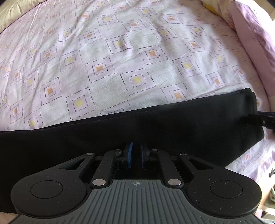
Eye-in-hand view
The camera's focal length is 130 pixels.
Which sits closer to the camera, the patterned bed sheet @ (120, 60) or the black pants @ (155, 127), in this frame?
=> the black pants
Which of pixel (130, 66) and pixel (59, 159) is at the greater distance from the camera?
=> pixel (130, 66)
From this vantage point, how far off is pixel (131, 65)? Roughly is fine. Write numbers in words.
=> one hundred ninety millimetres
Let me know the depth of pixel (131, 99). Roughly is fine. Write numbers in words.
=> one hundred seventy-seven millimetres
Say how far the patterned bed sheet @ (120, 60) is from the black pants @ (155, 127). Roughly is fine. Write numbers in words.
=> one hundred twenty millimetres
